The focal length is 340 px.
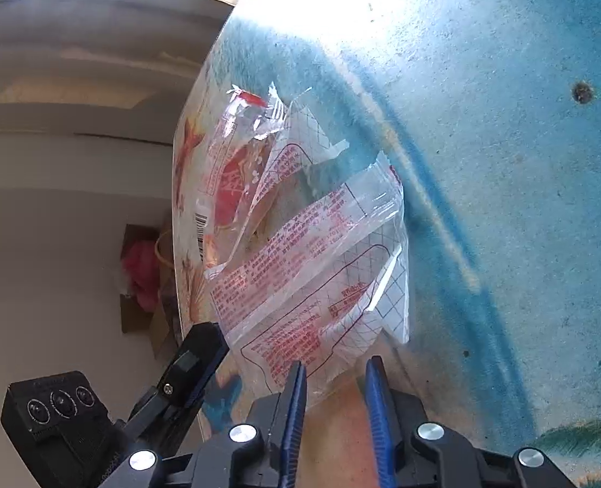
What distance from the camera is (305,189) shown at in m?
0.184

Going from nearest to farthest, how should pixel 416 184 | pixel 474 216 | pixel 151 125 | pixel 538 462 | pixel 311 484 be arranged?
pixel 538 462 < pixel 474 216 < pixel 416 184 < pixel 311 484 < pixel 151 125

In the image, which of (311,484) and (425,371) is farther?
(311,484)

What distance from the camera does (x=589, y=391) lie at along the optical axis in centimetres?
5.9

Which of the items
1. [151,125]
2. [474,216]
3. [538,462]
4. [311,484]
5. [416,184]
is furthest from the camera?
[151,125]

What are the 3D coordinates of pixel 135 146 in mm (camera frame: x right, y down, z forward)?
(-676, -415, 1213)

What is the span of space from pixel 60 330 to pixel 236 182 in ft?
4.926

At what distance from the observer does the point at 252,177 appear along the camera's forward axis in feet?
0.649

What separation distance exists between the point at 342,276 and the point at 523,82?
0.102m

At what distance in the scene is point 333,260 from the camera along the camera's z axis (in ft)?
0.440

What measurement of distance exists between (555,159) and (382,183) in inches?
2.73

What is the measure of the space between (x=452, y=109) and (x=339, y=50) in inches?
3.80

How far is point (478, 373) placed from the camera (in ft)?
0.297

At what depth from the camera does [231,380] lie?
9.89 inches

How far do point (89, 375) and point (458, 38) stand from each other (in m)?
1.619

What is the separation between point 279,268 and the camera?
0.146 m

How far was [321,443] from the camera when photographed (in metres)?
0.152

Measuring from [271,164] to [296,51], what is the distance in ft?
0.328

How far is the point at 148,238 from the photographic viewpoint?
1297 millimetres

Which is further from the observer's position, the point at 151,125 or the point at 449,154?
the point at 151,125

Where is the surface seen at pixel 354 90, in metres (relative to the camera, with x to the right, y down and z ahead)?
(0.026, -0.080, 0.158)

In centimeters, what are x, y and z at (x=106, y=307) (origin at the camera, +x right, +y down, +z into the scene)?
(-91.8, 26.4, 136.8)

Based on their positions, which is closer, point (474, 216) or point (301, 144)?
point (474, 216)
